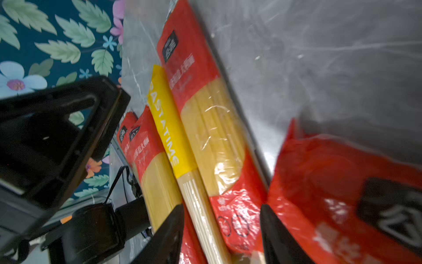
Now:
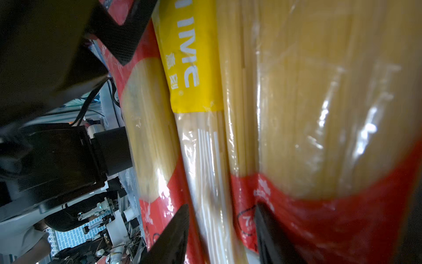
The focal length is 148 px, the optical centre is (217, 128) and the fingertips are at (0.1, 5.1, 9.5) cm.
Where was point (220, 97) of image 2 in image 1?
[192, 162]
